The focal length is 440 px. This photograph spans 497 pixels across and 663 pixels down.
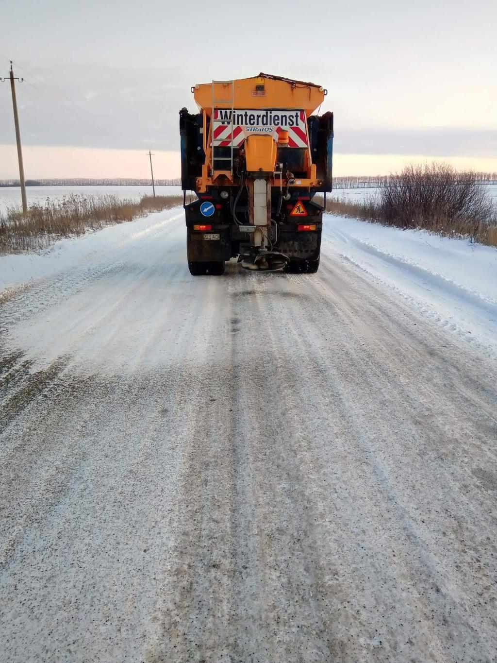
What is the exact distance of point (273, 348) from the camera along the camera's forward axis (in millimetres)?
4367

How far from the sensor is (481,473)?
2482mm

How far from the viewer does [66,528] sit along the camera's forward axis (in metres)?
2.11

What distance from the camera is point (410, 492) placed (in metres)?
2.33

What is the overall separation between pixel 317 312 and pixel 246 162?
264cm

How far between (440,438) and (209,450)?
4.90 feet

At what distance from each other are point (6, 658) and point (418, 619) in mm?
1502

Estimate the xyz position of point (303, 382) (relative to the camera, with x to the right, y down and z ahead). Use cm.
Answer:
(46, 42, 362)

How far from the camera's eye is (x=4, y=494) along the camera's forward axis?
2.36 meters

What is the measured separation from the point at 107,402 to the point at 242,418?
42.4 inches

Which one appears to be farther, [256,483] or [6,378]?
[6,378]

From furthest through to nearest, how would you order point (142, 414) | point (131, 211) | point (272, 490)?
point (131, 211)
point (142, 414)
point (272, 490)

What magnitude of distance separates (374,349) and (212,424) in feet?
6.77

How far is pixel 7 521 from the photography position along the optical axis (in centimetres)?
216

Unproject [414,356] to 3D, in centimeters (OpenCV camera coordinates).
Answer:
(160, 24, 420)

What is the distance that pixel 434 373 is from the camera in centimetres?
381

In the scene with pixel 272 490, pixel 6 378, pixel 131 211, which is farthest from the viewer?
pixel 131 211

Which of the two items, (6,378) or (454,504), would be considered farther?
(6,378)

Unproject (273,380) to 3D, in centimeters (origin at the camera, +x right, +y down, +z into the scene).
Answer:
(21, 41, 368)

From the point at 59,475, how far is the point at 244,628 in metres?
1.40

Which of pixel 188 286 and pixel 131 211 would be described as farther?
pixel 131 211

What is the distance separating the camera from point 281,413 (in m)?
3.16

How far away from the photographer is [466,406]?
324 cm
